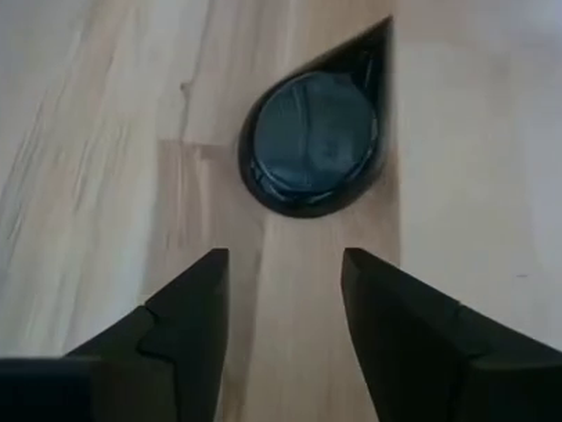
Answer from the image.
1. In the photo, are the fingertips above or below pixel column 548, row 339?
above
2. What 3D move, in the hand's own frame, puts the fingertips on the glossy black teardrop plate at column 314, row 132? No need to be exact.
0 inches to the right, 1 inch up and 2 inches forward
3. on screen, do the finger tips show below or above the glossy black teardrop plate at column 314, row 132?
below
